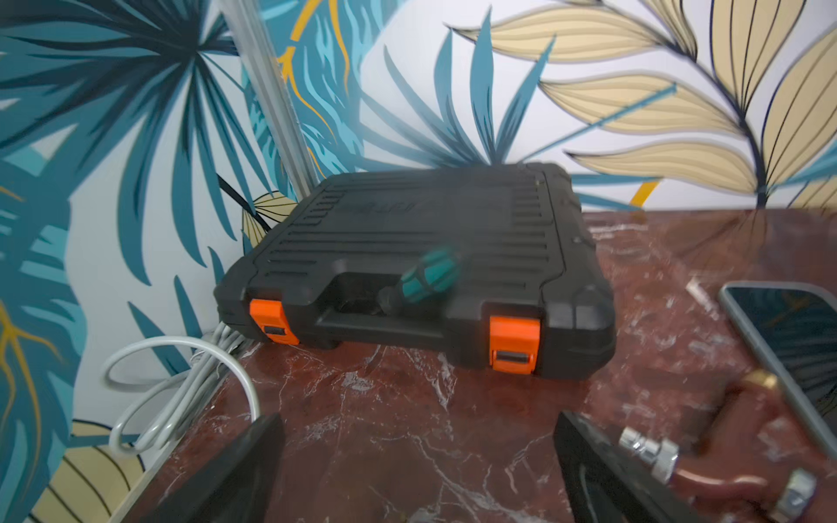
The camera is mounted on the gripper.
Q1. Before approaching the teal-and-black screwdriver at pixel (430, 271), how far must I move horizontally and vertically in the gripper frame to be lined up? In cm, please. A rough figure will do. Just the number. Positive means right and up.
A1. 1, -2

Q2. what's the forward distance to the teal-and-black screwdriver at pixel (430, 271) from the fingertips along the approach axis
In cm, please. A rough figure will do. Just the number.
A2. 13

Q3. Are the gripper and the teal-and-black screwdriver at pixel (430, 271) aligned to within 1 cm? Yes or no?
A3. no

